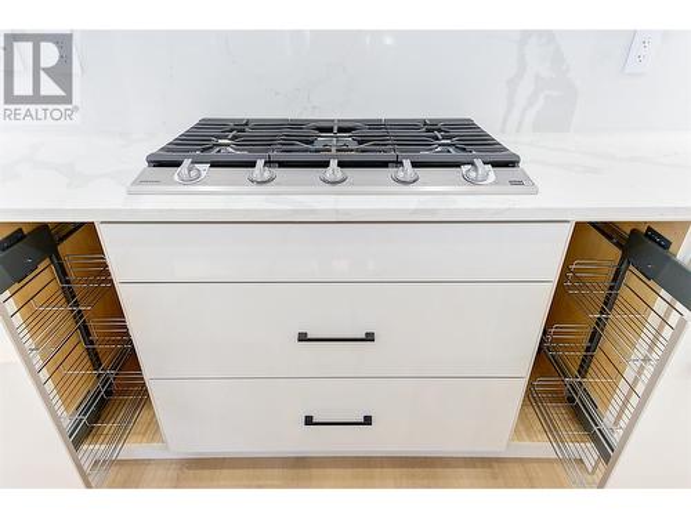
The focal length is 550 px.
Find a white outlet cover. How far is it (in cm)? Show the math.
Pixel: (643, 51)
Endpoints: (630, 72), (654, 31)
Apparent size = sqrt((654 - 630)^2 + (72 - 31)^2) = 48 px
True size ≈ 12.4 cm
Depth = focal length * true size / apparent size = 550 * 12.4 / 48 = 142.1 cm
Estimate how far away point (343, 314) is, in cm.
115.5
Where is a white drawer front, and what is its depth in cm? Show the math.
Pixel: (333, 252)
Endpoints: (109, 252), (561, 247)
Apparent size = sqrt((561 - 109)^2 + (252 - 247)^2) = 452 px
True size ≈ 88.7 cm
Depth = focal length * true size / apparent size = 550 * 88.7 / 452 = 107.9 cm
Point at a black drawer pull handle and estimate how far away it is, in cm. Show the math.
Pixel: (335, 339)
Endpoints: (297, 337), (373, 337)
Apparent size = 373 - 297 = 76 px
True size ≈ 16.2 cm
Depth = focal length * true size / apparent size = 550 * 16.2 / 76 = 117.2 cm
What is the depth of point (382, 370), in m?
1.236
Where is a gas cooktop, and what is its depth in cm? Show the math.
Pixel: (333, 158)
Endpoints: (148, 158), (518, 158)
Apparent size = 518 - 148 = 370 px
True size ≈ 76.0 cm
Depth = focal length * true size / apparent size = 550 * 76.0 / 370 = 113.0 cm
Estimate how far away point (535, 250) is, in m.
1.080
